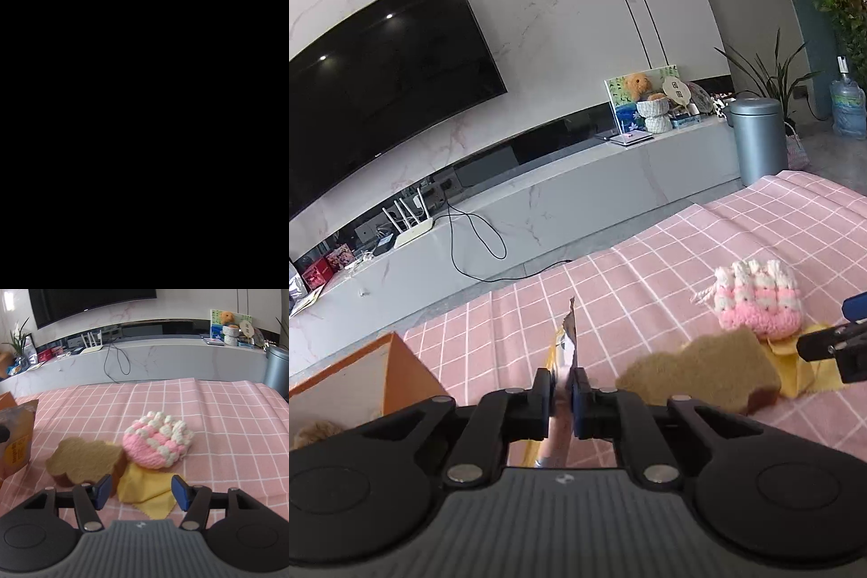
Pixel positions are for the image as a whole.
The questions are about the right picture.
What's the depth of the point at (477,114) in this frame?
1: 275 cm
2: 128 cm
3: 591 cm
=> 2
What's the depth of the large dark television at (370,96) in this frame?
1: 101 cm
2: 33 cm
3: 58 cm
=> 1
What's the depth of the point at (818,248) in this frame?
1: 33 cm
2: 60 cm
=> 1
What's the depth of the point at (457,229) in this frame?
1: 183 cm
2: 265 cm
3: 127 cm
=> 3
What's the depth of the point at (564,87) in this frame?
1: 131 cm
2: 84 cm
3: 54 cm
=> 1
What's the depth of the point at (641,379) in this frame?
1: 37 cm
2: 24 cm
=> 2
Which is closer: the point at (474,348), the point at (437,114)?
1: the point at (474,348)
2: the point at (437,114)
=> 1
